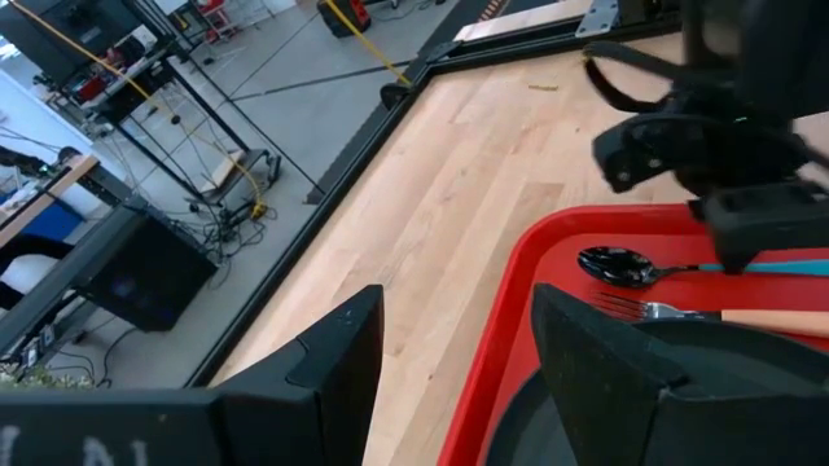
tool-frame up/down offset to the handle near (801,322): down 95 mm
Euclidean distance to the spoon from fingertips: 293 mm
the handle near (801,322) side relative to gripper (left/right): right
